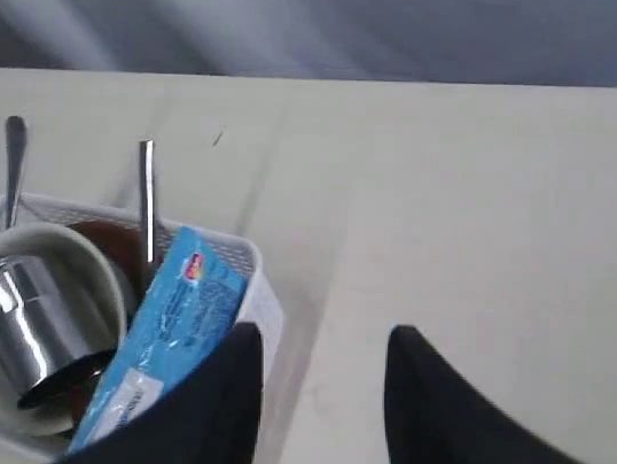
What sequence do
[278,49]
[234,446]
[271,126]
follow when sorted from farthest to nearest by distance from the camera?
[278,49]
[271,126]
[234,446]

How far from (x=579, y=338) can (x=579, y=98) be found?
19.0 cm

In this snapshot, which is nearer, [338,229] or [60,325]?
[60,325]

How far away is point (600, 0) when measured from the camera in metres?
0.694

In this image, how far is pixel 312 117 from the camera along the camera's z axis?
48.7 centimetres

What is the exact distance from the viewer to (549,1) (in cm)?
71.2

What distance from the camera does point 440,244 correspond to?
40.4 cm

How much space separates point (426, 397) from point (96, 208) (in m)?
0.337

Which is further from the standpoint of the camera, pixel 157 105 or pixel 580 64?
pixel 580 64

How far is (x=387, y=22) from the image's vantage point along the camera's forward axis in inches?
32.13

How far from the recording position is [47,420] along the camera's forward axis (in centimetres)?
34.1

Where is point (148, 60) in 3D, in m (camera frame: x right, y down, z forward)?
(-0.291, -0.312, 1.031)

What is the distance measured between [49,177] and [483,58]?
60.8 cm

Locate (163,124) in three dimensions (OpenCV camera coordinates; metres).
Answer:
(-0.135, -0.100, 0.525)

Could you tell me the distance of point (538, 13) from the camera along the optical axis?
0.731 metres

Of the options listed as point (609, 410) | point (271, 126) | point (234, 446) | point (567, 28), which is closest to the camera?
point (234, 446)

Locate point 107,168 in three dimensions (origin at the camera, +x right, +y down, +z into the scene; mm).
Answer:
(-183, -58, 515)

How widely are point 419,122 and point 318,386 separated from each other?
224 millimetres

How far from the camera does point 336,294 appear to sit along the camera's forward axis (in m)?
0.405

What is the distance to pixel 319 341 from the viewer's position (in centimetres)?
39.1

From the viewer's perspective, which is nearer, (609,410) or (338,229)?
(609,410)

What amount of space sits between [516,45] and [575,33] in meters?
0.073

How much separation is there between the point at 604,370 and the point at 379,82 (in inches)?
11.15
